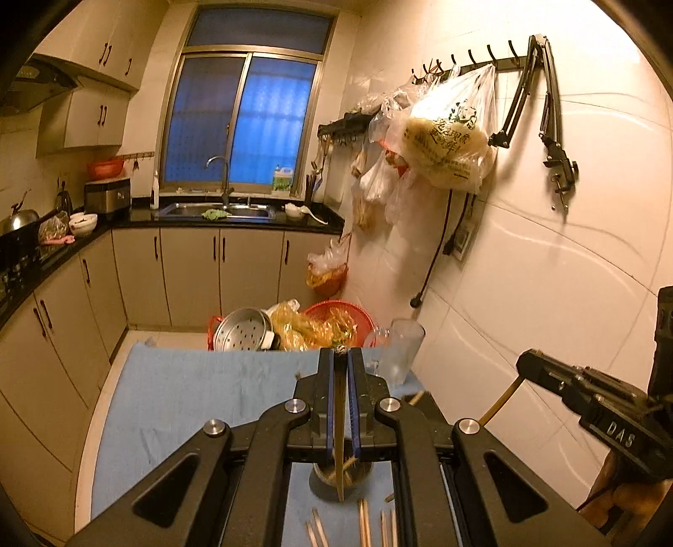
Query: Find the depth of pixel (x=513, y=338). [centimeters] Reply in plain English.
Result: The depth of pixel (x=513, y=338) is 45.7 cm.
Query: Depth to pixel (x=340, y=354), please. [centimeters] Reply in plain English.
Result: Pixel (x=340, y=354) is at a depth of 11.6 cm.
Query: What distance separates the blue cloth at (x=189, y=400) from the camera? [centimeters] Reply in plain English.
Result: The blue cloth at (x=189, y=400) appears at a camera distance of 40.8 cm.
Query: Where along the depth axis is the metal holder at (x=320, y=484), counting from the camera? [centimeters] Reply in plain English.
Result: The camera depth at the metal holder at (x=320, y=484) is 28.5 cm.
